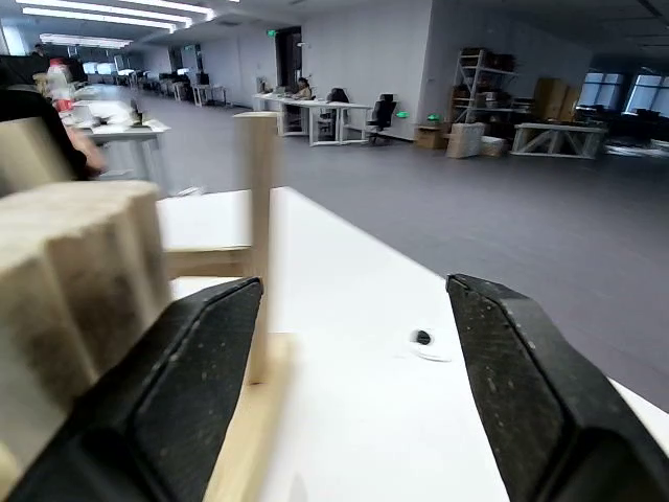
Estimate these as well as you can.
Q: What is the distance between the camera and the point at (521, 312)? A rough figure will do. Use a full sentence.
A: The estimated depth of the point at (521, 312) from the camera is 3 inches.
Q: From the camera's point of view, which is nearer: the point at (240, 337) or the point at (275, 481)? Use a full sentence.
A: From the camera's viewpoint, the closer of the point at (240, 337) and the point at (275, 481) is the point at (240, 337).
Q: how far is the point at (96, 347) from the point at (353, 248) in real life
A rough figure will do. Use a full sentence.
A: The real-world distance between the point at (353, 248) and the point at (96, 347) is approximately 22 inches.
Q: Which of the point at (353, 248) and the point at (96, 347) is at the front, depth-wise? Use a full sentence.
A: Out of the point at (353, 248) and the point at (96, 347), closest to the camera is the point at (96, 347).
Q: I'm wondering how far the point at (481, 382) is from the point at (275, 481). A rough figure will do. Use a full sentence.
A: distance from the point at (275, 481) to the point at (481, 382) is roughly 9 inches
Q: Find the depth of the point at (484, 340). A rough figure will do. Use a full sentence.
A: The z-distance from the camera to the point at (484, 340) is 3 inches.
